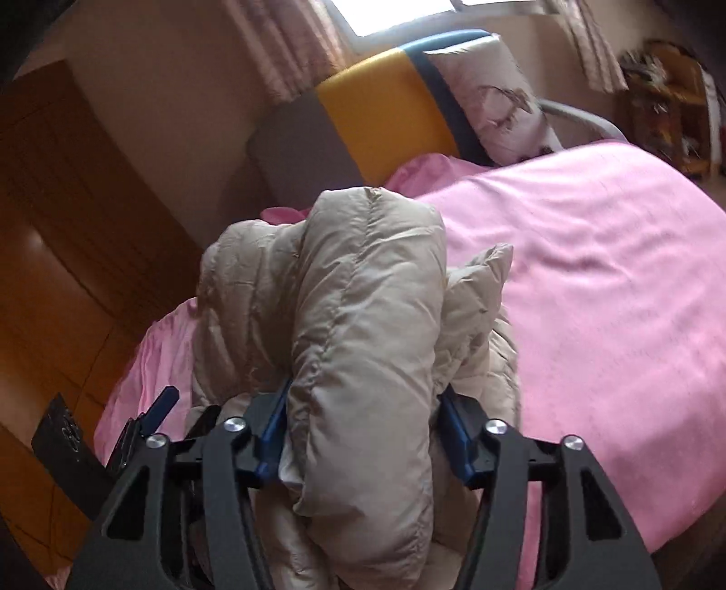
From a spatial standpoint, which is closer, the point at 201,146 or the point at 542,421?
the point at 542,421

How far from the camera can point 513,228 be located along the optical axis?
32.5 cm

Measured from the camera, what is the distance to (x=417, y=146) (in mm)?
911

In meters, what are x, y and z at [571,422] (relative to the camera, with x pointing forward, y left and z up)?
(0.158, -0.163, -0.093)

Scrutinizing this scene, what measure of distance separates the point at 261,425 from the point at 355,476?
3.5 cm

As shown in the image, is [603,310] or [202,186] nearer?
[603,310]

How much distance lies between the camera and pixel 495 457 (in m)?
0.066

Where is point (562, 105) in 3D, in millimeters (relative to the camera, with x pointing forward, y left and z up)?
(607, -709, 704)

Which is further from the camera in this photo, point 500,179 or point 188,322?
point 188,322

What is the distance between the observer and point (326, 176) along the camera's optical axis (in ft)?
3.324

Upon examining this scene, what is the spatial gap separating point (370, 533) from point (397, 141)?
1.087 metres

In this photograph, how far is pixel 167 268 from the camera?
132.5 centimetres

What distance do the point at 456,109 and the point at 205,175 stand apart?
4.378 ft

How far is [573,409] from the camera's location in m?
0.164

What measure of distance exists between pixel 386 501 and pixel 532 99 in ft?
3.843

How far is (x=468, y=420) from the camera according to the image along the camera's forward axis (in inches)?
3.31

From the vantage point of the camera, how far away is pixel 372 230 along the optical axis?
11.1 cm

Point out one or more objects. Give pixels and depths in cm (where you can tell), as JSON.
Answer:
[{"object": "wooden wardrobe", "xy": [55, 227]}, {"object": "printed pillow", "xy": [495, 105], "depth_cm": 69.0}, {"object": "cluttered wooden side table", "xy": [667, 105]}, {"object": "jacket", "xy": [363, 318], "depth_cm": 9.3}, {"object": "pink bed", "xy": [590, 272], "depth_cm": 22.8}]
